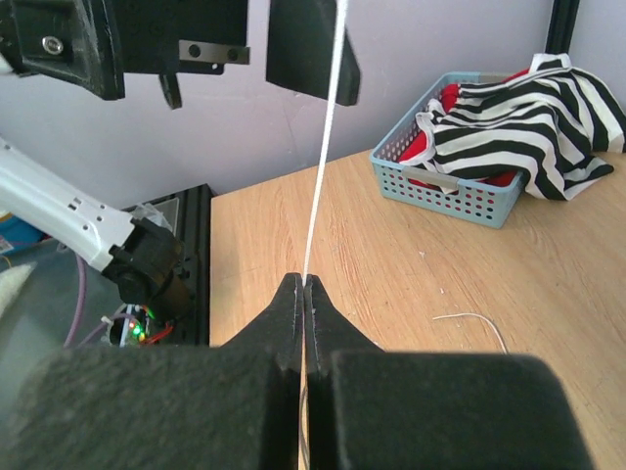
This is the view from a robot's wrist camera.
The spot at pixel (362, 247) appears at a camera distance of 57.1cm.
Of the spot at pixel (559, 278) and the spot at pixel (589, 63), the one in front from the camera's view is the spot at pixel (559, 278).
From the viewpoint of this photo, the spot at pixel (318, 87) is 15.6cm away.
The spot at pixel (34, 181) has a depth from the camera of 40.1cm.
The straight-line distance between the spot at pixel (559, 278) and the spot at pixel (439, 234) is 15.9cm.
